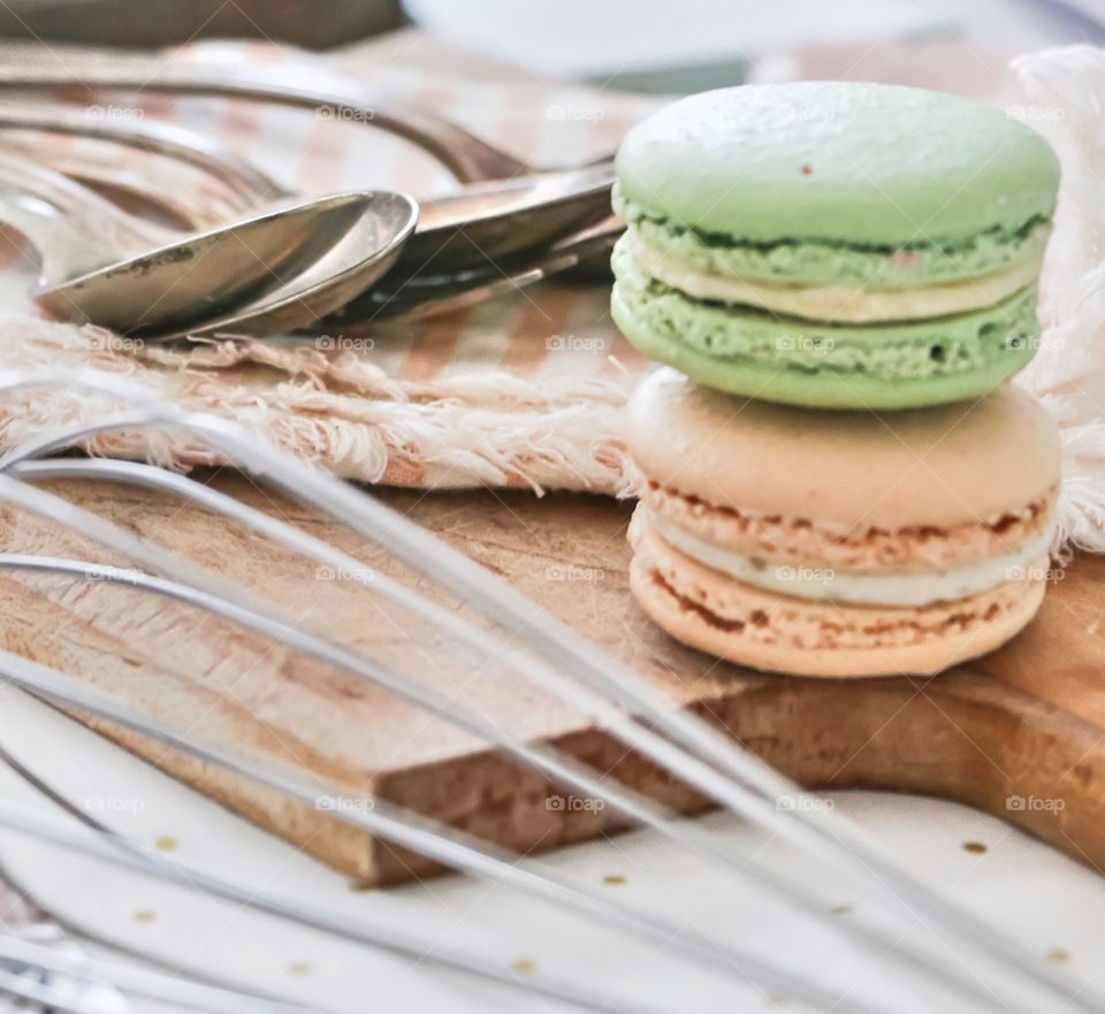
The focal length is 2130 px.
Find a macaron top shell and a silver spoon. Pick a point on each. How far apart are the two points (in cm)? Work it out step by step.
Macaron top shell: pixel (838, 165), depth ≈ 21.6 cm
Silver spoon: pixel (221, 268), depth ≈ 29.2 cm
Gap in the image plane ≈ 7.4 cm
Depth gap = 29.2 - 21.6 = 7.6 cm
Total distance = √(gap in the image plane² + depth gap²) = √(7.4² + 7.6²) = 10.6 cm
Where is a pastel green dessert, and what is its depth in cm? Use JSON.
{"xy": [833, 241], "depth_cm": 21.3}
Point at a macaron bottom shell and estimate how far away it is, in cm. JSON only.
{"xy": [825, 351], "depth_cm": 21.9}
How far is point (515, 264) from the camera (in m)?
0.314
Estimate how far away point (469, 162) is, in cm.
35.9
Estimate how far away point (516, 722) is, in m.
0.227
